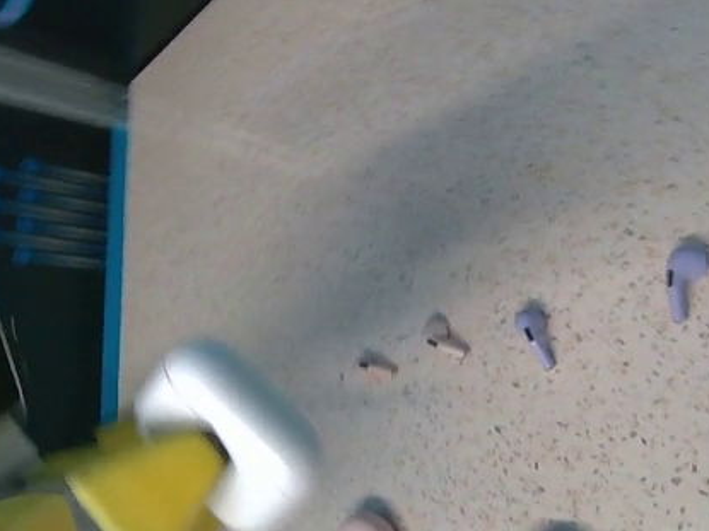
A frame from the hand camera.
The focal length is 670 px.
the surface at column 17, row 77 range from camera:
81.5 centimetres
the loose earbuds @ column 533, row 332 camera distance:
32.9 centimetres
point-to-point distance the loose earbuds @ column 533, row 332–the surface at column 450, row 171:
12.2 centimetres
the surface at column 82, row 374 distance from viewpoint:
81.1 centimetres
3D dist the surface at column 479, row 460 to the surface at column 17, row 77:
73.0 centimetres
